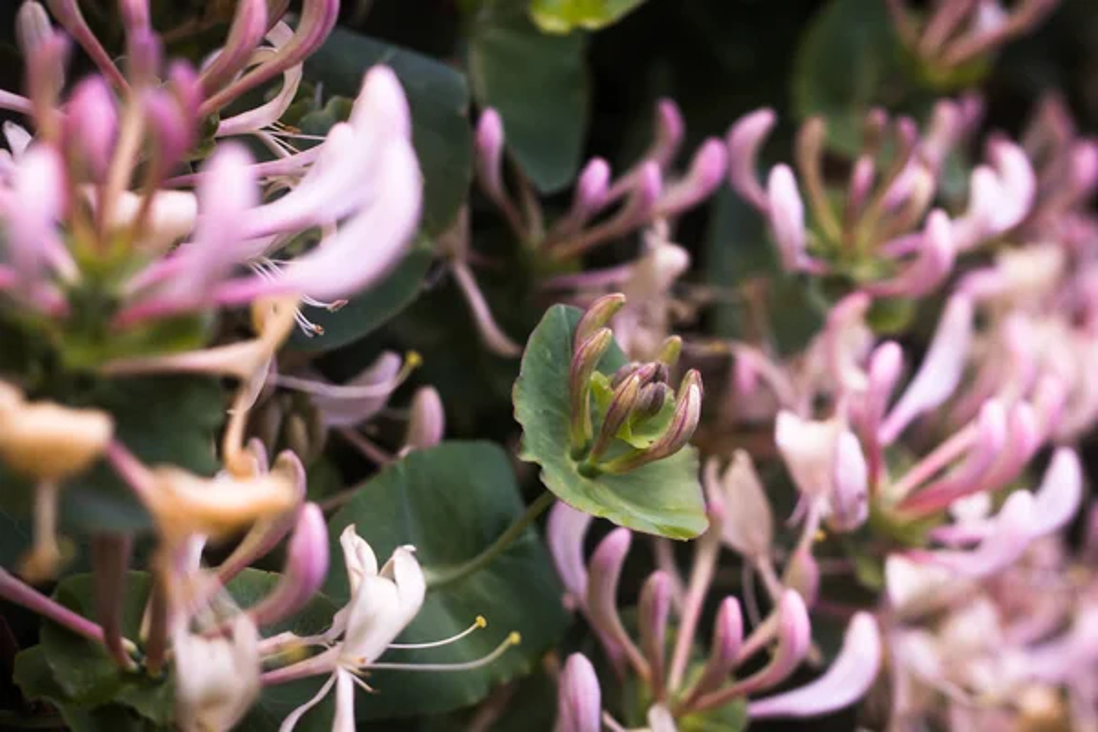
The cluster of flower bud is approximately 0.02 m in width.
To grasp the green leaf near (451, 538), the gripper must open about 0.04 m.
The elongated flower tube near (833, 679) sits 0.29 m from the camera.
Of the white stamen filament near (451, 667) and the pink honeysuckle flower near (604, 191), the lower depth value goes to the white stamen filament.
A straight line from the elongated flower tube near (833, 679) to the white stamen filament near (451, 667) would be 0.07 m long.
